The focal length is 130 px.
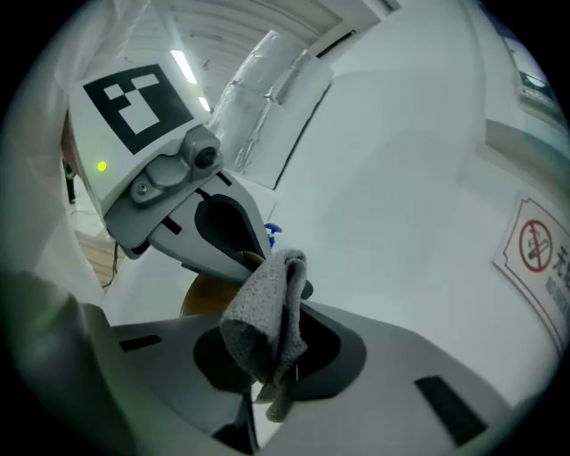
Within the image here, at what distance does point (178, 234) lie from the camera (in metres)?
0.07

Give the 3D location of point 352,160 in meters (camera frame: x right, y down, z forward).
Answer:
(0.166, -0.172, 0.292)

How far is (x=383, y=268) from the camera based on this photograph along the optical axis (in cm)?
19.1

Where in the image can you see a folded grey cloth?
(259, 308)

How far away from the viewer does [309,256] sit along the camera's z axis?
1.115 ft

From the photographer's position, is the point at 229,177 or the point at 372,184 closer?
the point at 229,177

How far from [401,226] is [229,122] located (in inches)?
24.64

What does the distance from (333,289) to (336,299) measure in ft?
0.07

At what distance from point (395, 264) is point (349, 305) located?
0.364 ft

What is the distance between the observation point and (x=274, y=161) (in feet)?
1.81

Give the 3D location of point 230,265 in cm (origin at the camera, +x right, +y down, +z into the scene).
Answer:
(-4.2, 2.8, 9.6)

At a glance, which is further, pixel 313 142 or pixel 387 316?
pixel 313 142

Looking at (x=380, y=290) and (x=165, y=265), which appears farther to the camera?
(x=165, y=265)

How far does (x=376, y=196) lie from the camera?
0.757ft

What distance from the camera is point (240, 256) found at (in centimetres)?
10.6

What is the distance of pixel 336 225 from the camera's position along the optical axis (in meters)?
0.30

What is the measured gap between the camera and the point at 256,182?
0.57 metres

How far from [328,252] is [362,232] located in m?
0.09
